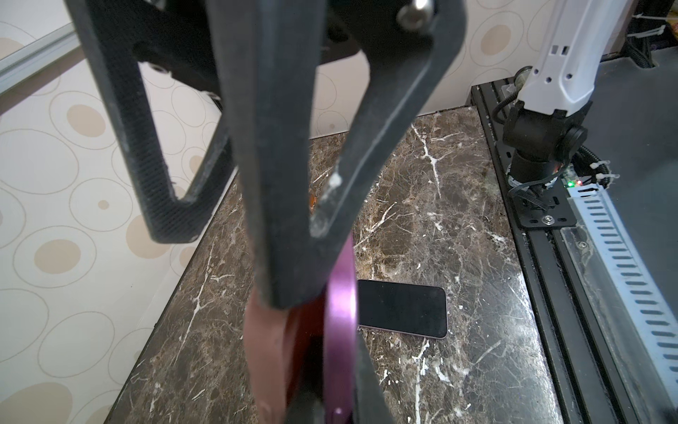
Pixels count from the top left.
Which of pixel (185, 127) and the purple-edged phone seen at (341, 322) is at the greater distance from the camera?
Pixel (185, 127) lies farther out.

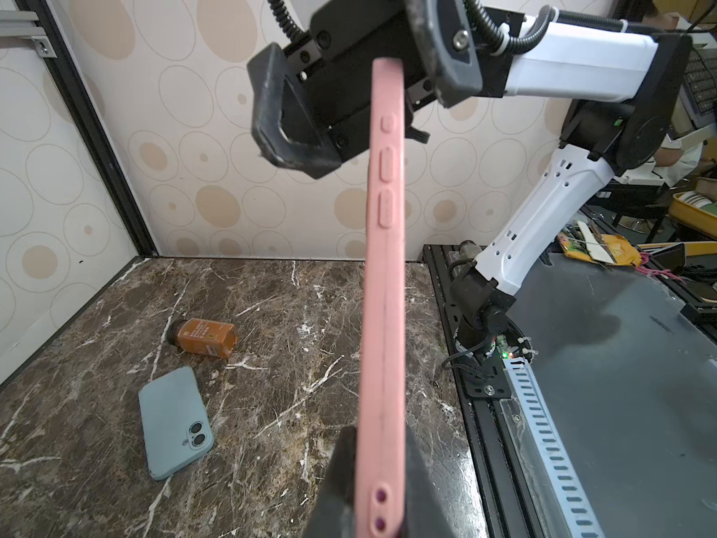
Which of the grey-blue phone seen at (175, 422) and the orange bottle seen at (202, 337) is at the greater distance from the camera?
The orange bottle lies farther out.

